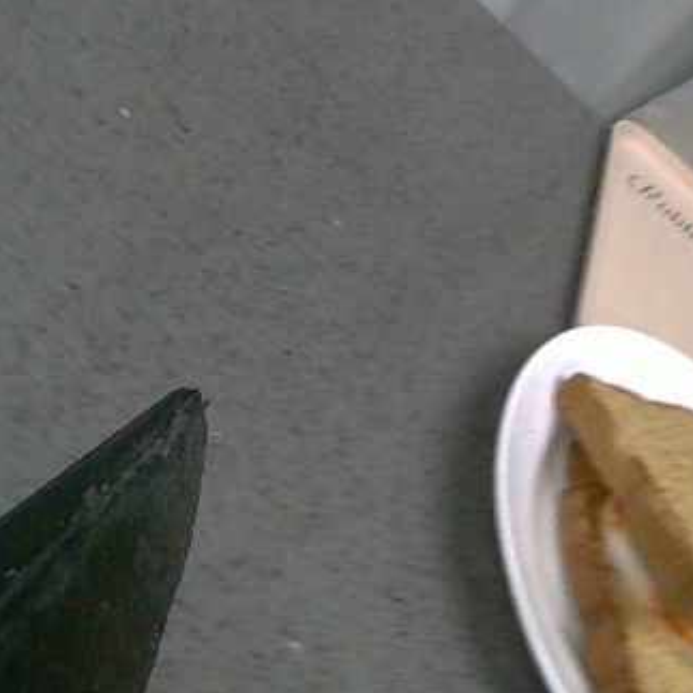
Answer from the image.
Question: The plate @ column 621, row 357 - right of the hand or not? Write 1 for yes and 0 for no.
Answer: 1

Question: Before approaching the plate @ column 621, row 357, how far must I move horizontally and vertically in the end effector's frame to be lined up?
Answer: right by 0.060 m, down by 0.178 m

